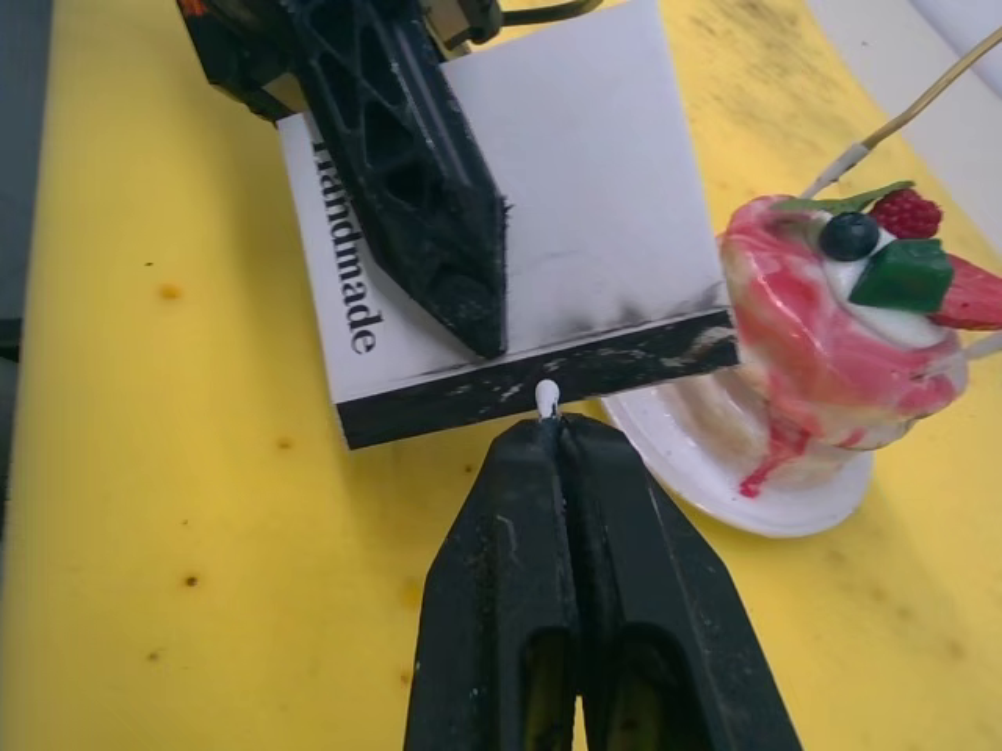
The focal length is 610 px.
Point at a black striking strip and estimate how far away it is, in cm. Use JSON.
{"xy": [697, 344], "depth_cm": 11.8}
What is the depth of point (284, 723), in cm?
13.3
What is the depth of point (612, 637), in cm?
6.1
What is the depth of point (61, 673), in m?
0.12
